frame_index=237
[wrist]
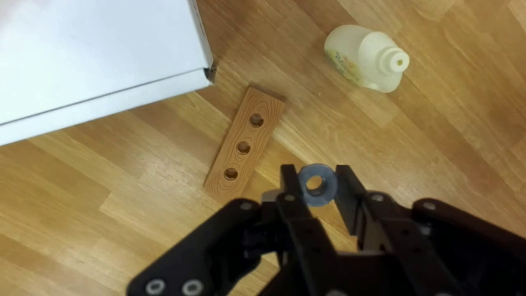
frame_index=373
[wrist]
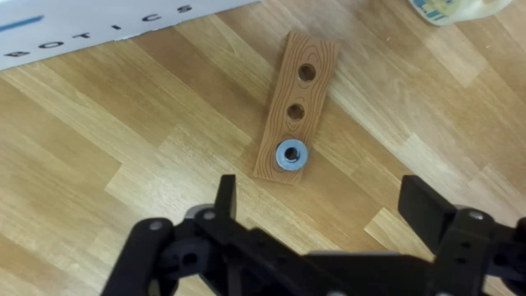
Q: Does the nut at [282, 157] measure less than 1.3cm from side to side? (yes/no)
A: no
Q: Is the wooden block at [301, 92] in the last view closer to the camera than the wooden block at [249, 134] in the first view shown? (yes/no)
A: yes
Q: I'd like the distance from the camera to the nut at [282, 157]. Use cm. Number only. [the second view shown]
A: 24.1
